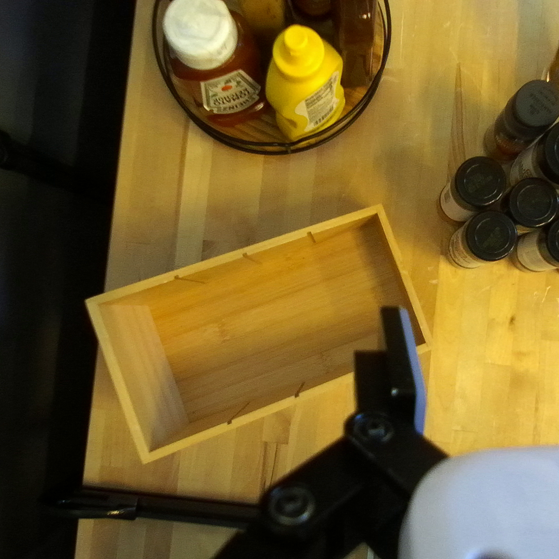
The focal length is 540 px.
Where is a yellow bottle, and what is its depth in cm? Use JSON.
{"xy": [306, 96], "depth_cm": 45.2}
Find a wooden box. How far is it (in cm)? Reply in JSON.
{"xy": [230, 334], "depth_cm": 57.2}
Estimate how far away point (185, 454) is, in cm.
57.8
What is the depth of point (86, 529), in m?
0.581
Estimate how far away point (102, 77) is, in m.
0.825
